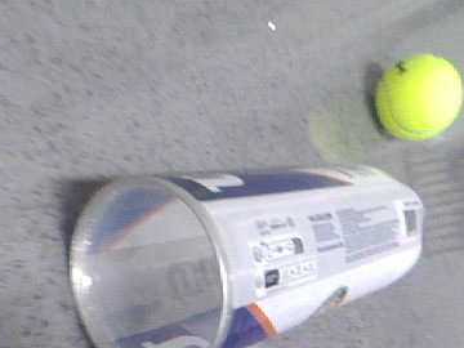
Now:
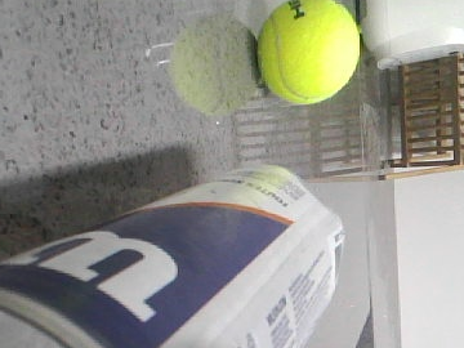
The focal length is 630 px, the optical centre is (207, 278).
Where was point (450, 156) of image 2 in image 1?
out of view
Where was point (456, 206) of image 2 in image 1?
out of view
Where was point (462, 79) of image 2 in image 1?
out of view
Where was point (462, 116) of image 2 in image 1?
out of view
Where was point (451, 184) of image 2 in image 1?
out of view
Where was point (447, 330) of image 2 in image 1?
out of view
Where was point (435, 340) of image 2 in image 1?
out of view
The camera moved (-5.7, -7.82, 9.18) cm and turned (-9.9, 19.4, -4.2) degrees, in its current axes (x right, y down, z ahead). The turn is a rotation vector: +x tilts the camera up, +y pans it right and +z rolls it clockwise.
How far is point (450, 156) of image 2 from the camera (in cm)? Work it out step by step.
In image 1: out of view, so can't triangulate
Depth by eye ≈ 121.0 cm
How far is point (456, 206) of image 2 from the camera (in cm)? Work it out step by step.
In image 1: out of view, so can't triangulate
Depth by eye ≈ 142.4 cm
